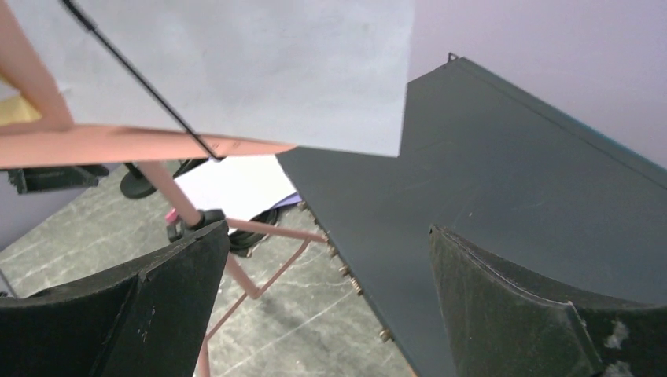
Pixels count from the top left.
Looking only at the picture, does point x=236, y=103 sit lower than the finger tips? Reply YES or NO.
NO
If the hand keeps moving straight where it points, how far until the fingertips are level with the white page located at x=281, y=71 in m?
0.072
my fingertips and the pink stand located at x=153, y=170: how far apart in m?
0.260
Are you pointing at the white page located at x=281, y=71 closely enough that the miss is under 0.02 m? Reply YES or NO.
NO
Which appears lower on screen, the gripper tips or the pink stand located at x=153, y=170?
the gripper tips
